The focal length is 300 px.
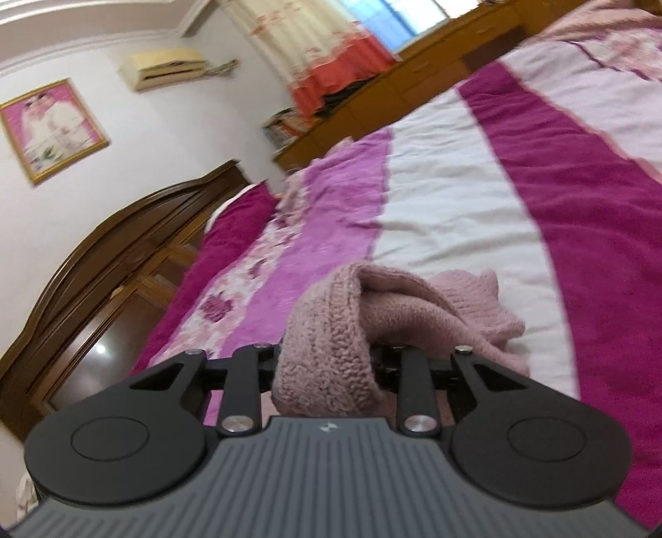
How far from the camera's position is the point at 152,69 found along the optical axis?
163.9 centimetres

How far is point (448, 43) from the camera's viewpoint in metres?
1.679

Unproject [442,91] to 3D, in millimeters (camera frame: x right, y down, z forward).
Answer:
(794, -1168, 1870)

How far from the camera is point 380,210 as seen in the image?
27.93 inches

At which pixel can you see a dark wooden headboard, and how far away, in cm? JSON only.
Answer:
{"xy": [104, 265], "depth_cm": 113.3}

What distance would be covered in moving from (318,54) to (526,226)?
2446 millimetres

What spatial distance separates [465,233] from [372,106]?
2.007m

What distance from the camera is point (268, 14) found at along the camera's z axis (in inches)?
78.85

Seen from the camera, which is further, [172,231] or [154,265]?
[172,231]

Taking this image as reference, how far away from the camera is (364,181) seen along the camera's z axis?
0.868 m

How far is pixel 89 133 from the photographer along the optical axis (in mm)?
1266

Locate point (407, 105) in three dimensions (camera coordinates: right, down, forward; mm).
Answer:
(554, -1091, 2001)

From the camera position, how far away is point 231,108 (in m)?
2.443

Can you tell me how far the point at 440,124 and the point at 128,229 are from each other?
56.90 inches

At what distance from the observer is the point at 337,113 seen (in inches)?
86.89

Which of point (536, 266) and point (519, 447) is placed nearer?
point (519, 447)

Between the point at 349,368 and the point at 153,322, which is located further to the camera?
the point at 153,322

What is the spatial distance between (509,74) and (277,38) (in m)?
2.215
